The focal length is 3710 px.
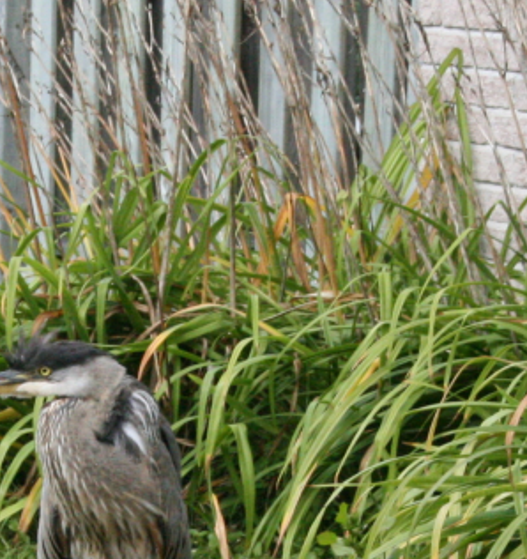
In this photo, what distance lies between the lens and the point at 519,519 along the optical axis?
7028mm

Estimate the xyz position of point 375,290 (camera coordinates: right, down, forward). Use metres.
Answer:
(0.33, 0.03, 10.90)

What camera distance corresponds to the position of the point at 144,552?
297 inches

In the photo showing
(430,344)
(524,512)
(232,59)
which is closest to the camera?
(524,512)

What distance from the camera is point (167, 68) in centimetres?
1188

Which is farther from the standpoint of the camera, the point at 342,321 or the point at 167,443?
the point at 342,321

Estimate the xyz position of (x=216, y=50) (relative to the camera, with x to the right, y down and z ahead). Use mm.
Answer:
(-144, -703, 11380)

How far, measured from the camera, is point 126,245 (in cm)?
1170

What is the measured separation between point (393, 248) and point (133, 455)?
3466 mm

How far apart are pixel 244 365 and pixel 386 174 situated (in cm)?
112

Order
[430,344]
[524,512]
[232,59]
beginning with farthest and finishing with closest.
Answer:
1. [232,59]
2. [430,344]
3. [524,512]

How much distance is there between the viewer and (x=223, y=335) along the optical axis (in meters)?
11.2

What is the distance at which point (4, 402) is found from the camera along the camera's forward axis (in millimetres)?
11494

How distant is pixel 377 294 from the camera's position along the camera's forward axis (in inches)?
426

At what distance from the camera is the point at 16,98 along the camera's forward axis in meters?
12.5

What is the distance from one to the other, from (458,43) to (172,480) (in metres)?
4.97

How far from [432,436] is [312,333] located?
186cm

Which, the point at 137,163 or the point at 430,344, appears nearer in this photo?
the point at 430,344

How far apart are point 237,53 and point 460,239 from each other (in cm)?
255

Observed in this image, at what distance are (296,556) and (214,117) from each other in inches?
69.9

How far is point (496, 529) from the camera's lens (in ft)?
24.5

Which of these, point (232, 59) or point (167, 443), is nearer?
point (167, 443)

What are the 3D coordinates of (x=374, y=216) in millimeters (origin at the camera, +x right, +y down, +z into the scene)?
(359, -204, 12064)
